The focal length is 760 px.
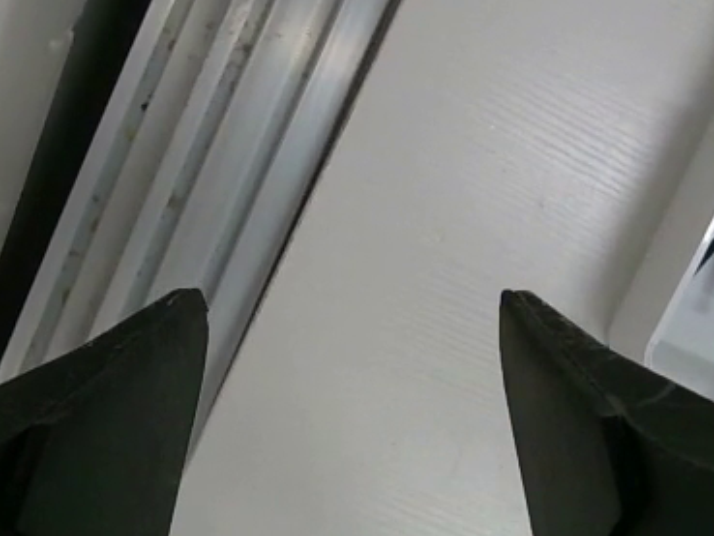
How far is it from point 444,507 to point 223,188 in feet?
0.636

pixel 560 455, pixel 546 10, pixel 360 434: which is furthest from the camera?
pixel 360 434

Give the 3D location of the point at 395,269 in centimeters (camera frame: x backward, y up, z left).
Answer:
(-36.5, 0.0, -1.9)

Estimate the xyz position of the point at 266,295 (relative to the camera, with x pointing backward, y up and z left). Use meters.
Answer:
(-0.363, -0.012, 0.043)

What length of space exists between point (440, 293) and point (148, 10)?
216mm

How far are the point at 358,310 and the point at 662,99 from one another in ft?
0.593

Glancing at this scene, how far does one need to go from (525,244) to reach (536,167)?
0.038 metres

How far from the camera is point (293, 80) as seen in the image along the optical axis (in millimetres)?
359

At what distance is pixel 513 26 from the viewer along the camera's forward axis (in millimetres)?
351

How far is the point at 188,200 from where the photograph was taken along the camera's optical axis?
0.368 m

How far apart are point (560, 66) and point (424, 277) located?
120mm

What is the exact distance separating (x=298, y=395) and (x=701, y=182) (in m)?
0.217

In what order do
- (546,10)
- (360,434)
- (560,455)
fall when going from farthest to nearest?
(360,434), (546,10), (560,455)

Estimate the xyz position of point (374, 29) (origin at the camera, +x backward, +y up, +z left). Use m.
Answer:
(-0.353, 0.113, -0.008)

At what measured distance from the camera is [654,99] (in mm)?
362

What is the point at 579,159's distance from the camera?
0.363m

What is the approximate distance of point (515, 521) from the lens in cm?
39.3

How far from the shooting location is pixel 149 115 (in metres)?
0.379

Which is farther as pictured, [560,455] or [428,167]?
[428,167]

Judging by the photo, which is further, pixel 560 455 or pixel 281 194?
pixel 281 194

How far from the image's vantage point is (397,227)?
0.361 metres

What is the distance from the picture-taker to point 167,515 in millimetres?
133

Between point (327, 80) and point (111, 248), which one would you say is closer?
point (327, 80)
